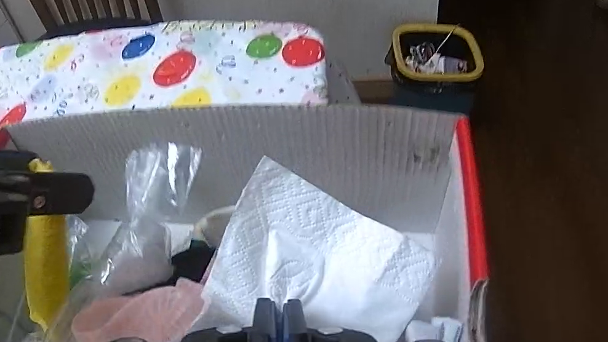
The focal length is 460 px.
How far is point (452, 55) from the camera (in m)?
1.093
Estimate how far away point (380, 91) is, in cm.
132.5
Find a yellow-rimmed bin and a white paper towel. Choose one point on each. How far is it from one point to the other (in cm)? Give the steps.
Yellow-rimmed bin: pixel (434, 92), depth ≈ 102.7 cm
White paper towel: pixel (290, 242), depth ≈ 16.9 cm
Difference across the image ≈ 45.6 cm
Depth difference = 102.7 - 16.9 = 85.8 cm
Total distance = √(difference across the image² + depth difference²) = √(45.6² + 85.8²) = 97.2 cm
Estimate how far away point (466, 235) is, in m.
0.167
